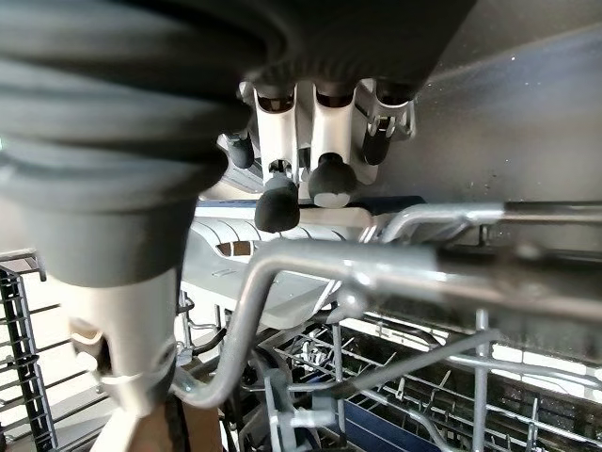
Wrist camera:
The camera sees the spot at (x=317, y=20) at a depth of 56 mm.
Of the two, the spot at (x=351, y=211) and the spot at (x=263, y=259), the one nearest the camera is the spot at (x=263, y=259).
The camera is separated from the spot at (x=285, y=90) by 121 mm.
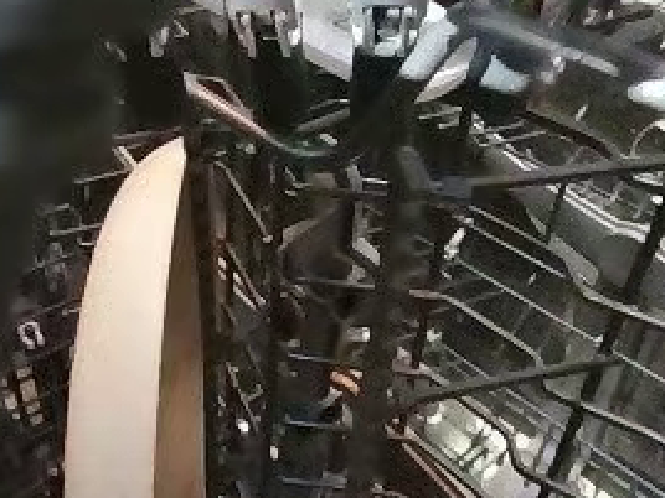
The camera sees the spot at (x=378, y=130) at a depth of 163 mm.
Of the two, the spot at (x=430, y=58) and the spot at (x=395, y=189), the one nearest the camera is the spot at (x=395, y=189).
The camera is separated from the spot at (x=95, y=107) by 61 mm.
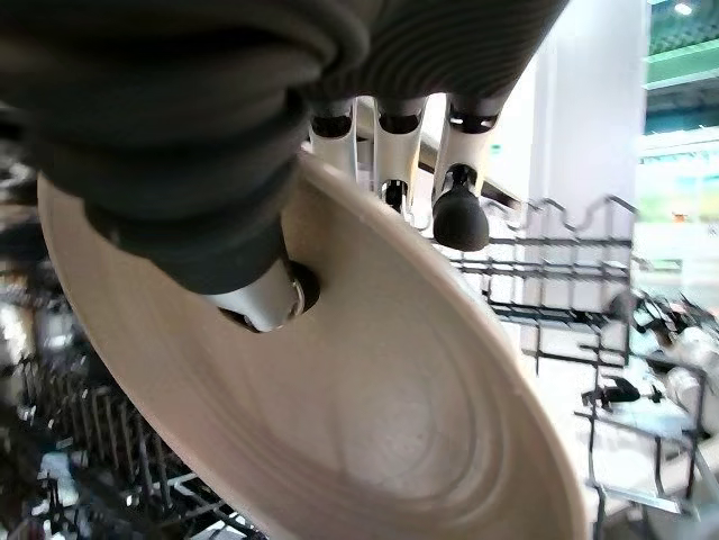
The camera sees the spot at (x=494, y=375) at a depth of 96 mm.
Of the two, the spot at (x=193, y=303) and the spot at (x=479, y=150), the one nearest the camera is the spot at (x=479, y=150).
The camera is separated from the spot at (x=424, y=264) by 72 mm.
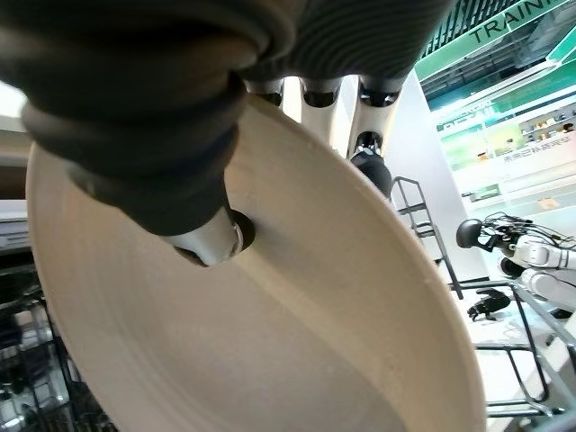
The camera sees the spot at (x=202, y=309) at a depth of 160 mm.
Of the two, the spot at (x=274, y=139) and the spot at (x=198, y=49), the one nearest the camera is the spot at (x=198, y=49).
The camera is separated from the spot at (x=200, y=301) by 159 mm.
